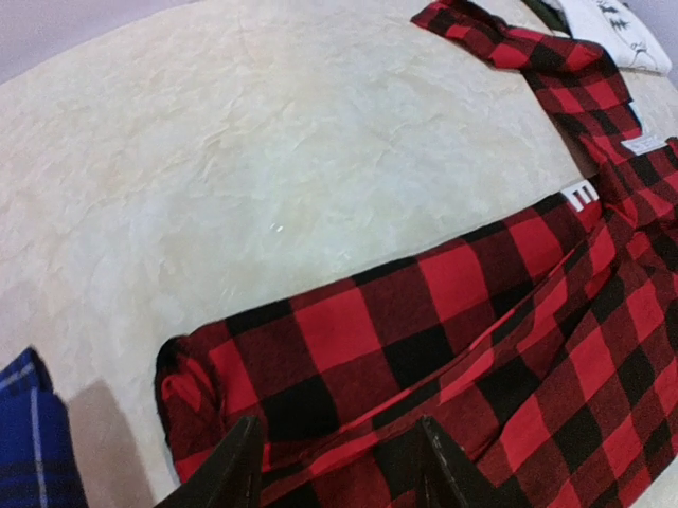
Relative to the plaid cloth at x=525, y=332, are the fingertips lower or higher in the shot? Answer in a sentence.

In the shot, the fingertips appear lower than the plaid cloth at x=525, y=332.

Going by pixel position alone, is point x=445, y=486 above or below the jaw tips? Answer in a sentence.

Point x=445, y=486 appears below the jaw tips in the picture.

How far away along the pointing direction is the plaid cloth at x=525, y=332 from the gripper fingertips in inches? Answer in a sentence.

Projected onto the approach axis, the distance from the fingertips to the plaid cloth at x=525, y=332 comes to 3.7 in.

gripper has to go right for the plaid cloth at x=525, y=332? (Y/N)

Y

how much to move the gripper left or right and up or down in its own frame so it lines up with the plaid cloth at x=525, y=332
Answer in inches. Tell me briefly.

Shift 4.5 in to the right and 1.6 in down.

